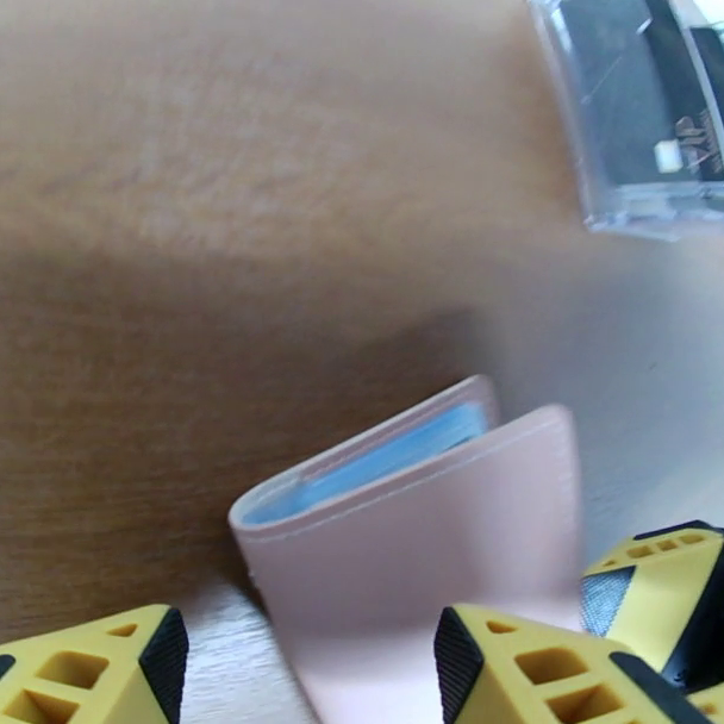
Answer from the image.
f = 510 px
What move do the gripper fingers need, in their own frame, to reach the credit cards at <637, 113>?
11.6 centimetres to the right, 10.8 centimetres up, 10.8 centimetres forward
